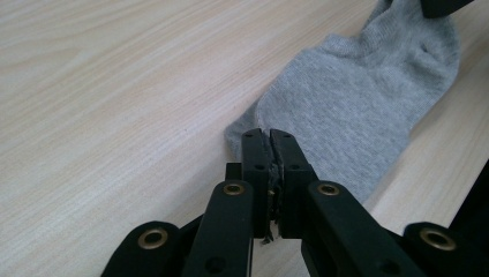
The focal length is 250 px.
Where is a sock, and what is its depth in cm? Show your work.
Location: (353, 91)
Edges: (298, 55), (407, 136)
Apparent size = √((407 - 298)² + (136 - 55)²) = 136 px
Actual size ≈ 8.3 cm
Depth = focal length · actual size / apparent size = 250 · 8.3 / 136 = 15.3 cm
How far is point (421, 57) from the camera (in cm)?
17.0
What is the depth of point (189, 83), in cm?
16.6
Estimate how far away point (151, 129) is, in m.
0.148
